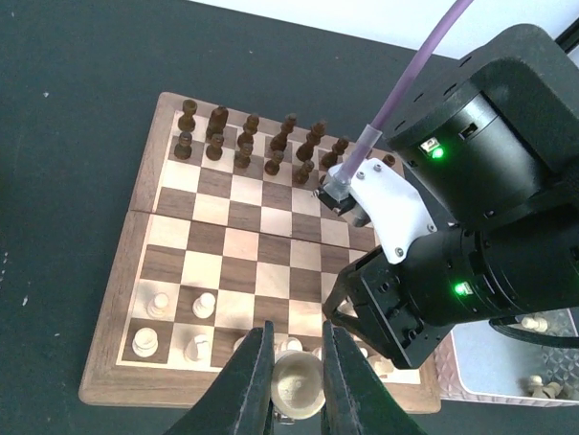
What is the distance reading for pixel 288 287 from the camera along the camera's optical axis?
0.33 m

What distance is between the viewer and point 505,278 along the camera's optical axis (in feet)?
0.57

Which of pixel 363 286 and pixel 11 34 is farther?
pixel 11 34

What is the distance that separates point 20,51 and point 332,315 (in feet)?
1.31

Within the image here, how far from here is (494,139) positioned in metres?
0.14

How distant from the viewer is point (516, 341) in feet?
1.36

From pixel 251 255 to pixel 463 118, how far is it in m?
0.23

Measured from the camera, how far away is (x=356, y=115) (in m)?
0.51

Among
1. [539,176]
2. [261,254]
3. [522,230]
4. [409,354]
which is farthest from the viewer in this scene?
[261,254]

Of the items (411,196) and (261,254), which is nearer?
(411,196)

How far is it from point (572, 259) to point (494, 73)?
3.27 inches

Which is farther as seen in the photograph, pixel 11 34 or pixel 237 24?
pixel 237 24

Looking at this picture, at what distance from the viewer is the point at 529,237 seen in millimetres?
162

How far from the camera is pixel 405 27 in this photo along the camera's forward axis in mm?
653

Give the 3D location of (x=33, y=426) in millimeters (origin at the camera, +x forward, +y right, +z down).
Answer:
(248, -168, 137)

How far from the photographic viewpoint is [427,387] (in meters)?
0.33

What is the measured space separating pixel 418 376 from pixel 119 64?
441 millimetres

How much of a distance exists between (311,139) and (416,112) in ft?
0.74

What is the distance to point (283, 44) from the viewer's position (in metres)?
0.53

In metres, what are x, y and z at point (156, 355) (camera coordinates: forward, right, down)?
(0.269, -0.095, 0.099)

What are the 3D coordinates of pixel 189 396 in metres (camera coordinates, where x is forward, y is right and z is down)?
(0.265, -0.071, 0.126)

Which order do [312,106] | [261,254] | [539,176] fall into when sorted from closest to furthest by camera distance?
1. [539,176]
2. [261,254]
3. [312,106]

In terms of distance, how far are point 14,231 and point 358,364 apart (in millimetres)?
325
